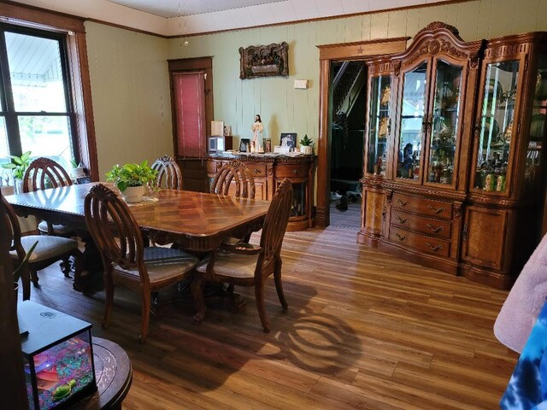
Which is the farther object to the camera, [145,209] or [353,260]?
[353,260]

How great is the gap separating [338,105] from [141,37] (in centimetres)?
361

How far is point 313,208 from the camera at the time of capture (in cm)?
509

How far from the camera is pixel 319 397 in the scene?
6.34 feet

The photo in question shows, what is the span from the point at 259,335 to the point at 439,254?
2037mm

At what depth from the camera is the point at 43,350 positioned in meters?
0.98

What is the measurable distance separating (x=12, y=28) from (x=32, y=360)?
14.3ft

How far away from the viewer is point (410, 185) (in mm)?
3775

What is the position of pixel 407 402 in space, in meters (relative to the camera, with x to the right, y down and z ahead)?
(0.66, 0.98, 1.90)

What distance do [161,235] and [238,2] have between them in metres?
3.61

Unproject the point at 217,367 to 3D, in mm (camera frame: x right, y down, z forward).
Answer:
(-317, 923, 2172)

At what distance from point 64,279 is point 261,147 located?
9.42 feet

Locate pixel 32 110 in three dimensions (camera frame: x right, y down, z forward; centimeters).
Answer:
(-272, -106, 431)

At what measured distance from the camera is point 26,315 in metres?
1.12

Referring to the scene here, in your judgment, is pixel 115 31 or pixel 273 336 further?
pixel 115 31

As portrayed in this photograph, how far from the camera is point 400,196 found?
3869 mm

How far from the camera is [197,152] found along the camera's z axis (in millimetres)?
5730

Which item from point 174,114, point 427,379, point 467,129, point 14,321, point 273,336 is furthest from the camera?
point 174,114

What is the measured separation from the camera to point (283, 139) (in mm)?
5109

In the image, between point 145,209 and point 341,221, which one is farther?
point 341,221

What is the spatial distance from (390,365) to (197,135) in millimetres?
4386

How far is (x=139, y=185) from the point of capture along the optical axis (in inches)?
117

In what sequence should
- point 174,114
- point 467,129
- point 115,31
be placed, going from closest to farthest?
point 467,129 → point 115,31 → point 174,114
